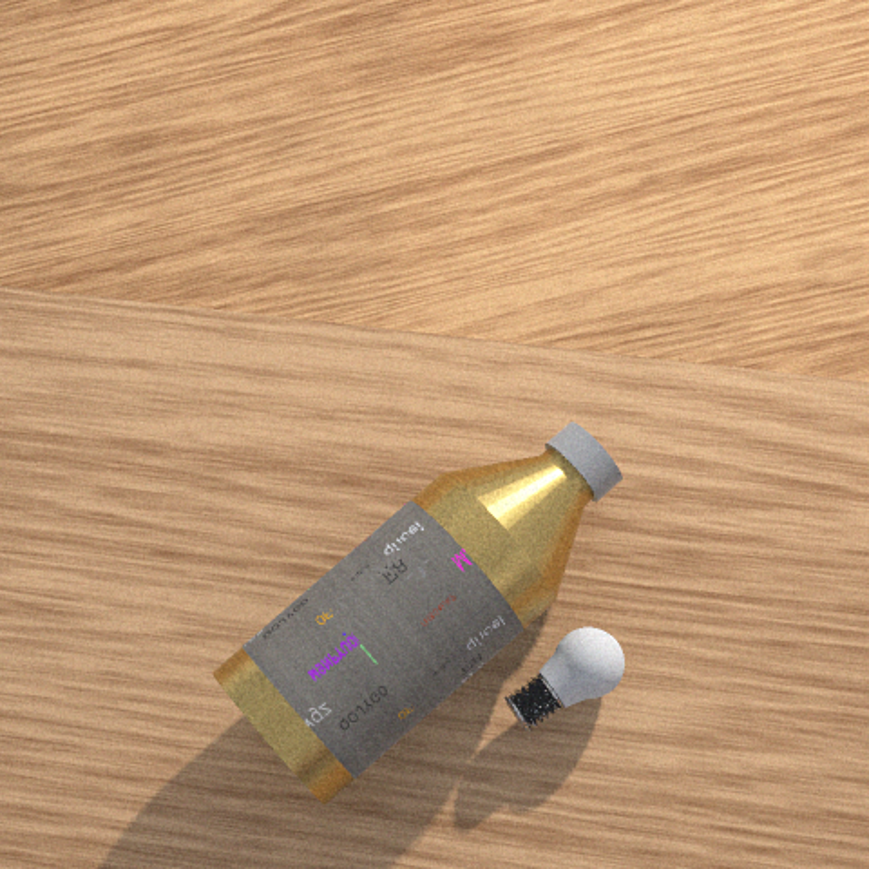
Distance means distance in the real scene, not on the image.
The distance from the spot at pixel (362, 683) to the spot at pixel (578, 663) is 8.8 cm.
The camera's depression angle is 75°.
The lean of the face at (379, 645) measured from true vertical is 79°.
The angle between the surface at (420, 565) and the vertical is 80°.
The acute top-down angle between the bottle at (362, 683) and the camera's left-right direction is 42°.
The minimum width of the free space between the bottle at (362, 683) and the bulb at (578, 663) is 1.4 cm.
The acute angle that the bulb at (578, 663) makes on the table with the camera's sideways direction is 35°.
